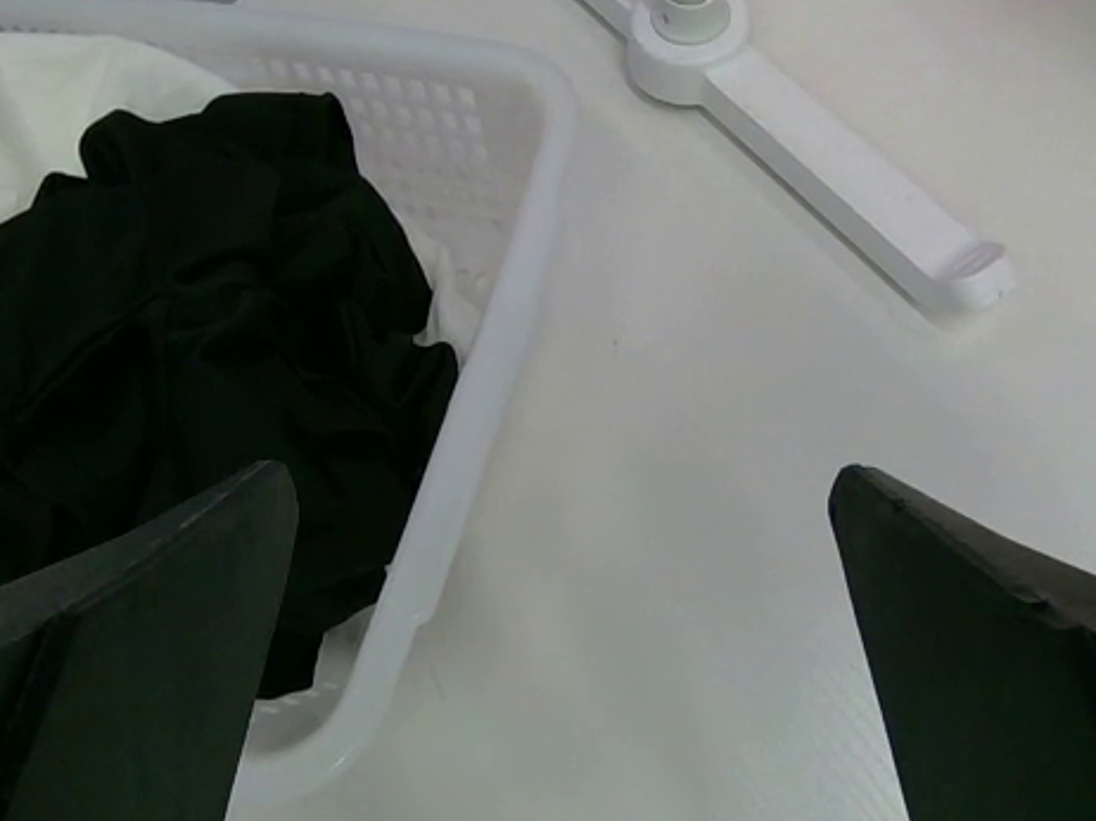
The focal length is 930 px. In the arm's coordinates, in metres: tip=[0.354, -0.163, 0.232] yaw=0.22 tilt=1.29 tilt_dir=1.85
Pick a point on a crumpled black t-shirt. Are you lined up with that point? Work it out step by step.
Crumpled black t-shirt: at (176, 342)
Where the gripper would land if lowered straight down: (676, 661)
Offset right in the image ≈ -0.140 m
Offset up in the image ≈ 0.078 m
Image right, in the arm's axes = (cos(yaw), sin(yaw)) = (cos(0.22), sin(0.22)) = (0.976, 0.218)
Image up, in the arm's axes = (-sin(yaw), cos(yaw)) = (-0.218, 0.976)
Move = offset right × image right + offset up × image up = -0.140 × (0.976, 0.218) + 0.078 × (-0.218, 0.976) = (-0.154, 0.046) m
Goal = tip + move = (0.354, -0.163) + (-0.154, 0.046) = (0.200, -0.117) m
Distance to move = √((-0.154)² + 0.046²) = 0.161 m
Lined up (within 0.02 m)? 0.161 ≥ 0.02, so no
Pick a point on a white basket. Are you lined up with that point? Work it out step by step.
White basket: at (508, 107)
Where the gripper would land if lowered straight down: (676, 661)
Offset right in the image ≈ -0.050 m
Offset up in the image ≈ 0.186 m
Image right, in the arm's axes = (cos(yaw), sin(yaw)) = (cos(0.22), sin(0.22)) = (0.976, 0.218)
Image up, in the arm's axes = (-sin(yaw), cos(yaw)) = (-0.218, 0.976)
Move = offset right × image right + offset up × image up = -0.050 × (0.976, 0.218) + 0.186 × (-0.218, 0.976) = (-0.089, 0.171) m
Goal = tip + move = (0.354, -0.163) + (-0.089, 0.171) = (0.265, 0.008) m
Distance to move = √((-0.089)² + 0.171²) = 0.193 m
Lined up (within 0.02 m)? 0.193 ≥ 0.02, so no
